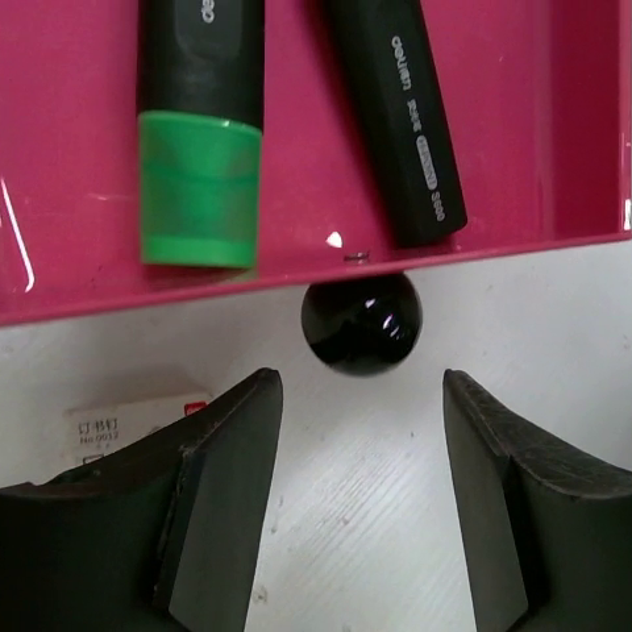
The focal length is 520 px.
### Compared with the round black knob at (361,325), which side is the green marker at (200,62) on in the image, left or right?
left

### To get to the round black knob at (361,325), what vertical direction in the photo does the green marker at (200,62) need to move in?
down

